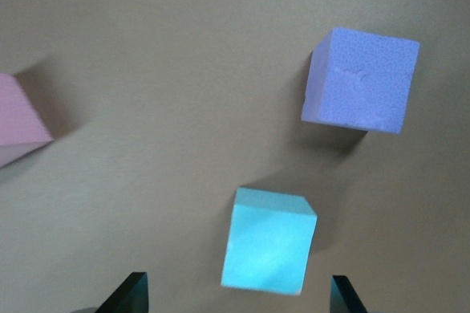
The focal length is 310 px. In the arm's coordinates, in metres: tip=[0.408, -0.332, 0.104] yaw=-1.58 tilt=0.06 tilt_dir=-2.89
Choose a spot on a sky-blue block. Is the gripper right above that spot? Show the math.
Sky-blue block: at (273, 225)
Going straight down, the gripper lands at: (243, 251)
Gap right in the image ~ 0.022 m
Gap up in the image ~ 0.018 m
Image right, in the arm's axes = (cos(yaw), sin(yaw)) = (cos(-1.58), sin(-1.58)) = (-0.009, -1.000)
Image up, in the arm's axes = (-sin(yaw), cos(yaw)) = (1.000, -0.009)
Move = gap right * image right + gap up * image up = 0.022 * (-0.009, -1.000) + 0.018 * (1.000, -0.009) = (0.018, -0.022) m
Goal = tip + move = (0.408, -0.332) + (0.018, -0.022) = (0.426, -0.354) m
Length of the move = sqrt(0.018**2 + (-0.022)**2) = 0.028 m
Lined up (within 0.02 m)? 0.028 >= 0.02, so no
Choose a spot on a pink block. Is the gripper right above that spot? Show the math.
Pink block: at (24, 133)
Going straight down, the gripper lands at: (243, 251)
Gap right in the image ~ -0.162 m
Gap up in the image ~ 0.084 m
Image right, in the arm's axes = (cos(yaw), sin(yaw)) = (cos(-1.58), sin(-1.58)) = (-0.009, -1.000)
Image up, in the arm's axes = (-sin(yaw), cos(yaw)) = (1.000, -0.009)
Move = gap right * image right + gap up * image up = -0.162 * (-0.009, -1.000) + 0.084 * (1.000, -0.009) = (0.085, 0.161) m
Goal = tip + move = (0.408, -0.332) + (0.085, 0.161) = (0.493, -0.171) m
Length of the move = sqrt(0.085**2 + 0.161**2) = 0.182 m
Lined up (within 0.02 m)? 0.182 >= 0.02, so no
